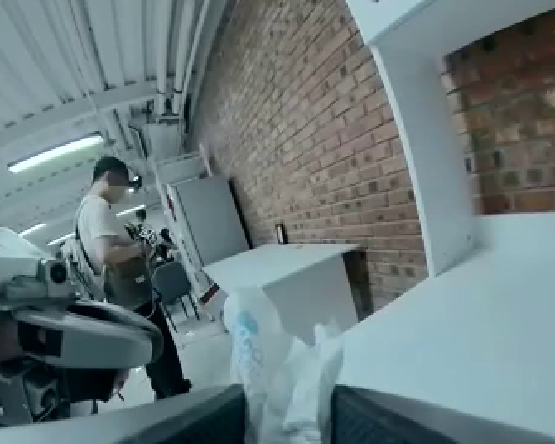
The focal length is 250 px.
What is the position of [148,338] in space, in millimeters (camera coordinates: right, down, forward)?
(-87, 76, 146)

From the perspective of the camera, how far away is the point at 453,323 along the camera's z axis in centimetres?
23.3

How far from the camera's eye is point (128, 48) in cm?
207.4

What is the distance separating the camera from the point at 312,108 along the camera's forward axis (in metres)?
1.086

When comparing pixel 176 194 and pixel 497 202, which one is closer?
pixel 497 202

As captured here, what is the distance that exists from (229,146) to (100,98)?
5.628 ft

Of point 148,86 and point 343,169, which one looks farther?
point 148,86

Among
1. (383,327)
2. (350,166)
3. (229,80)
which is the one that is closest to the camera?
(383,327)

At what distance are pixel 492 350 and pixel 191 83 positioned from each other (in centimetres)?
315.0

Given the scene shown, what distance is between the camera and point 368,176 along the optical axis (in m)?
0.920

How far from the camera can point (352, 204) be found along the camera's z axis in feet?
3.438

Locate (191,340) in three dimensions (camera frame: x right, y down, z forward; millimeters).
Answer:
(-845, 1124, 2182)

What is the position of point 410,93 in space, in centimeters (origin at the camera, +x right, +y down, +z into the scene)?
(22.7, -23.0, 39.3)

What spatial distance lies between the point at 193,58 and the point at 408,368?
257.5 cm

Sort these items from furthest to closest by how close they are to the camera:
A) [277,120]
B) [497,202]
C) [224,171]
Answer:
[224,171] → [277,120] → [497,202]

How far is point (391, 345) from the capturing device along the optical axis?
0.242m

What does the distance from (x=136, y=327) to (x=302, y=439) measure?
0.427ft

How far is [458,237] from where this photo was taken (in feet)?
1.352

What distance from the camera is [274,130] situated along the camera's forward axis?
1438mm

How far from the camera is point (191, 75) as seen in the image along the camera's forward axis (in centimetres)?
244.1

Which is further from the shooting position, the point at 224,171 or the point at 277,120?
the point at 224,171

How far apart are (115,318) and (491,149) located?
0.769 meters

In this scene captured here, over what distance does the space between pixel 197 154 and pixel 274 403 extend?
10.167 feet
